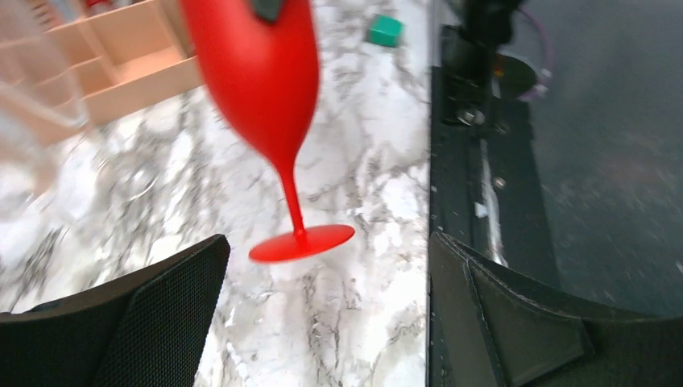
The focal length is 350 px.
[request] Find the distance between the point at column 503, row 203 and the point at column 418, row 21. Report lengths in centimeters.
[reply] 33.8
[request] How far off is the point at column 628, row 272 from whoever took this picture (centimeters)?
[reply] 34.0
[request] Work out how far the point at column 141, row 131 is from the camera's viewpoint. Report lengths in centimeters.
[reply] 42.3
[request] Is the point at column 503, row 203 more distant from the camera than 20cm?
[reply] Yes.
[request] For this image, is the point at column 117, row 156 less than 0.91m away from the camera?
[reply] Yes.
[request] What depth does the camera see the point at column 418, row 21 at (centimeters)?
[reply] 54.9
